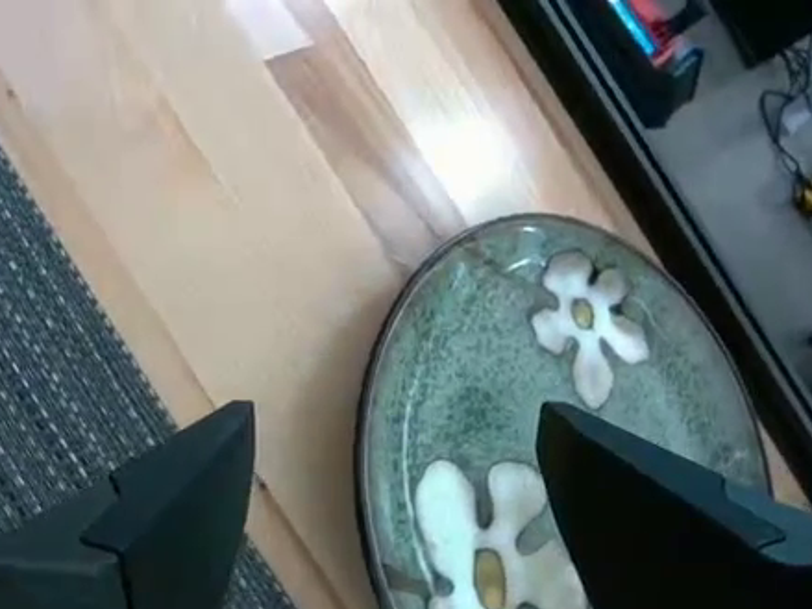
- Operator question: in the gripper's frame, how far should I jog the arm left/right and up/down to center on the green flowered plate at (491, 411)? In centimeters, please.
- right 4cm and down 6cm
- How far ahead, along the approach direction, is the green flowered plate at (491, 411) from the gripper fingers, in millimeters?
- 115mm
